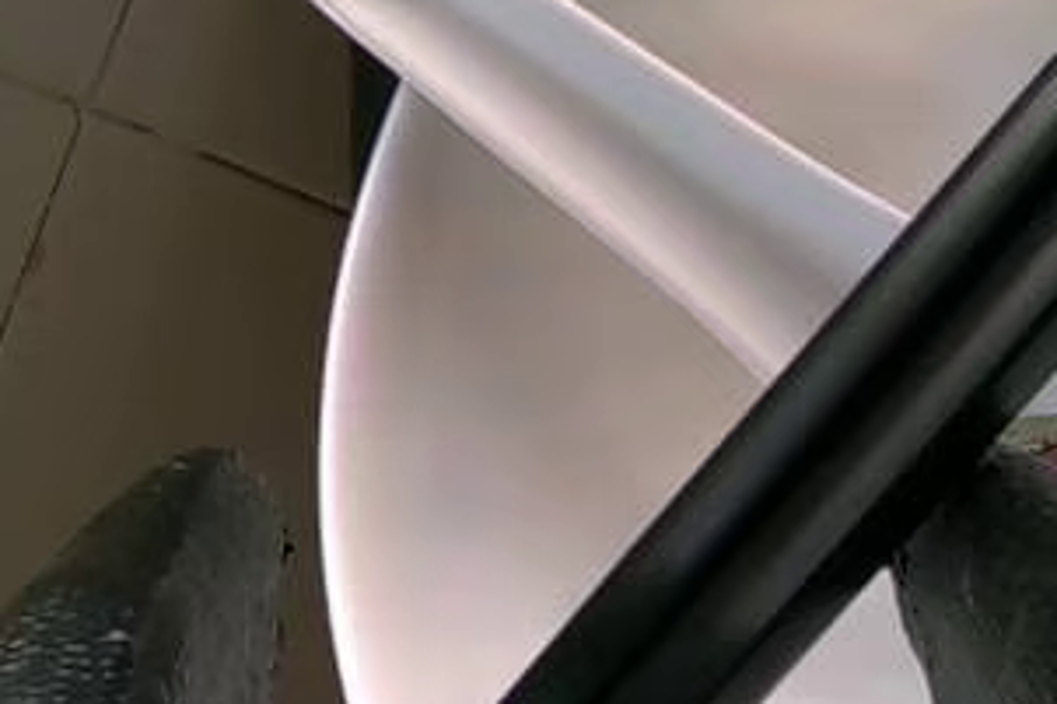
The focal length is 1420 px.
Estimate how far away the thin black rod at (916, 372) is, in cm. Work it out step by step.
Actual size ≈ 1.3 cm
Opposite edges: (846, 312), (989, 436)
Size in pixels = √((989 − 846)² + (436 − 312)²) = 189 px
Depth = focal length × actual size ÷ size in pixels = 1420 × 1.3 ÷ 189 = 9.8 cm
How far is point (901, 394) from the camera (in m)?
0.09
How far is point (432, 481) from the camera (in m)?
0.16
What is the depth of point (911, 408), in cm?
9.2
